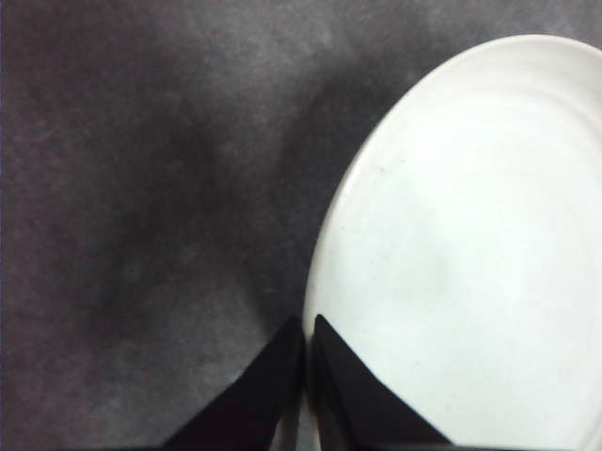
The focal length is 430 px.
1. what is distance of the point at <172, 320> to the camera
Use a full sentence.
The point at <172, 320> lies at roughly 157 millimetres from the camera.
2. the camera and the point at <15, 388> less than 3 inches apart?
No
